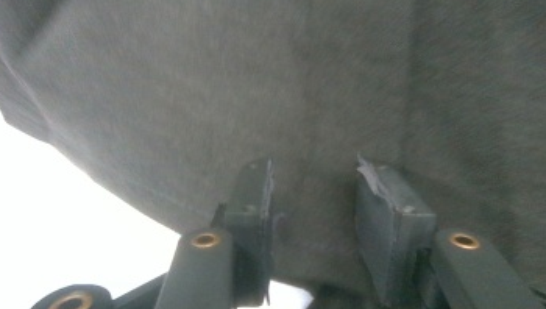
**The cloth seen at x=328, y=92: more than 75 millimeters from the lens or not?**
Yes

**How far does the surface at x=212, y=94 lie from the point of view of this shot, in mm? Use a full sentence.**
The surface at x=212, y=94 sits 134 millimeters from the camera.

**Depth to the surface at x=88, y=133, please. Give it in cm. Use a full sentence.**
The surface at x=88, y=133 appears at a camera distance of 16 centimeters.

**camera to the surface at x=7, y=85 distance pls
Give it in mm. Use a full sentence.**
From where the picture was taken, the surface at x=7, y=85 is about 187 millimeters away.

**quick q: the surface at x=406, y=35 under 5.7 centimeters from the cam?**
No

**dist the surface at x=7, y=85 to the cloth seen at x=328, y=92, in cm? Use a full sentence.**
Going straight from the surface at x=7, y=85 to the cloth seen at x=328, y=92 covers 18 centimeters.

